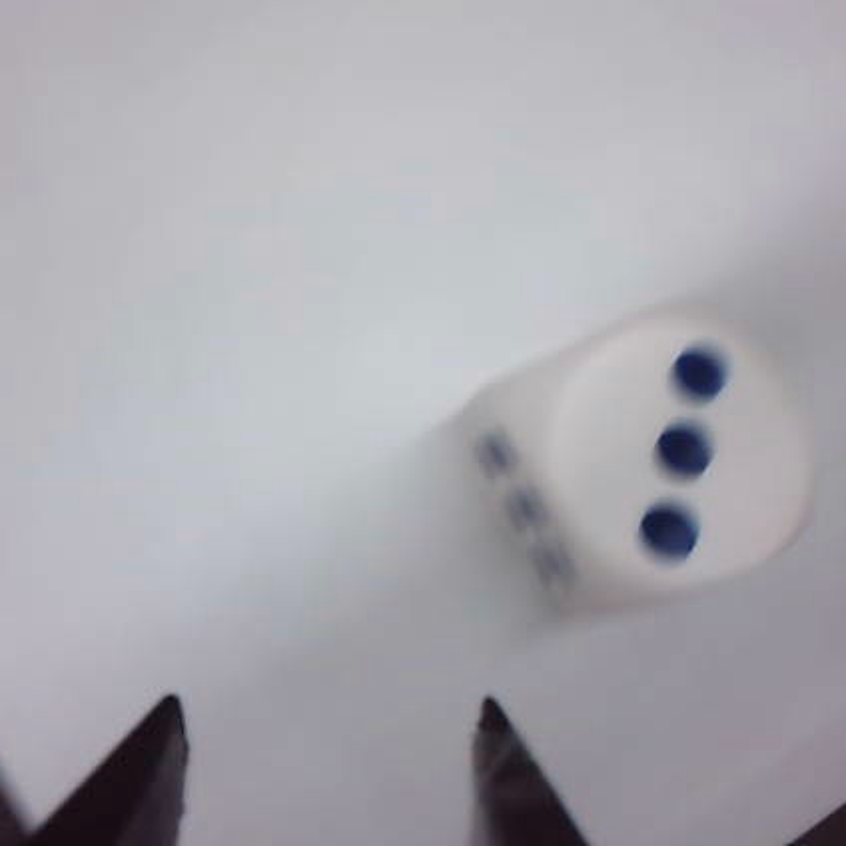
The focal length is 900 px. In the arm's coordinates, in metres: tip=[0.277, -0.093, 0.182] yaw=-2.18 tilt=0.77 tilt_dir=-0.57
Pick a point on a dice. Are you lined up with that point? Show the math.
Dice: pixel (645, 455)
Going straight down, the gripper lands at: (412, 647)
Error right in the picture ≈ 0.067 m
Error up in the picture ≈ 0.055 m
Picture right, in the arm's axes = (cos(yaw), sin(yaw)) = (cos(-2.18), sin(-2.18)) = (-0.572, -0.820)
Picture up, in the arm's axes = (-sin(yaw), cos(yaw)) = (0.820, -0.572)
Move = error right × picture right + error up × picture up = 0.067 × (-0.572, -0.820) + 0.055 × (0.820, -0.572) = (0.007, -0.086) m
Goal = tip + move = (0.277, -0.093) + (0.007, -0.086) = (0.284, -0.179) m
Length of the move = √(0.007² + (-0.086)²) = 0.086 m
Lined up (within 0.02 m)? 0.086 ≥ 0.02, so no
